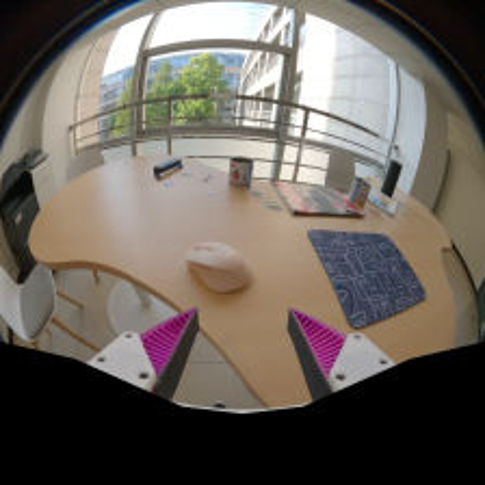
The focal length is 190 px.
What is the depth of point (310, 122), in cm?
155.5
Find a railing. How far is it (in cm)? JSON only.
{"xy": [291, 124], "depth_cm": 156.8}
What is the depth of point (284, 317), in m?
0.25
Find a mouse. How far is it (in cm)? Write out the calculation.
Pixel: (219, 267)
Endpoints: (204, 282), (234, 251)
Apparent size = sqrt((234 - 204)^2 + (282 - 251)^2) = 43 px
Actual size: about 6.4 cm
Distance from the camera = focal length * actual size / apparent size = 190 * 6.4 / 43 = 28.3 cm
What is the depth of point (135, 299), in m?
1.01
